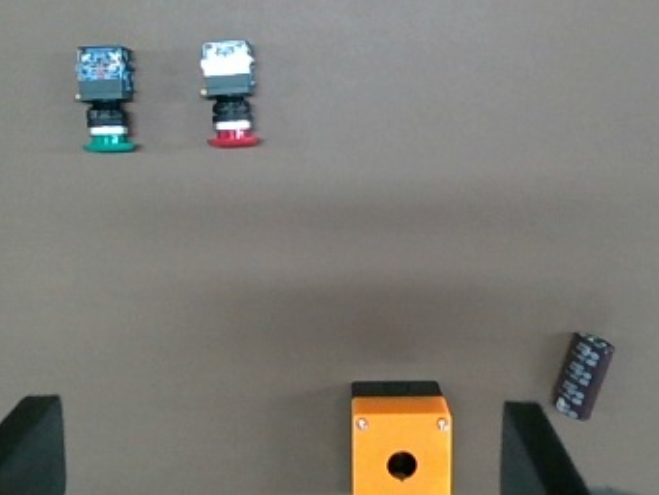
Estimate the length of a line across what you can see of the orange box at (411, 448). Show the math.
Actual size ≈ 7.3 cm
Edges: (352, 448), (451, 448)
Size in the image = 451 − 352 = 99 px
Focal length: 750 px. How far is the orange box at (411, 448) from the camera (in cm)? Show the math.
Depth = focal length × actual size / size in the image = 750 × 7.3 / 99 = 55.3 cm
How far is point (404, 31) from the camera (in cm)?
58.1
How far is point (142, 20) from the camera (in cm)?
57.8
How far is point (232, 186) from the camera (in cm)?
59.1
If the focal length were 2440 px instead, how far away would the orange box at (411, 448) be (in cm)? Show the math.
Depth = focal length × actual size / size in the image = 2440 × 7.3 / 99 = 179.9 cm
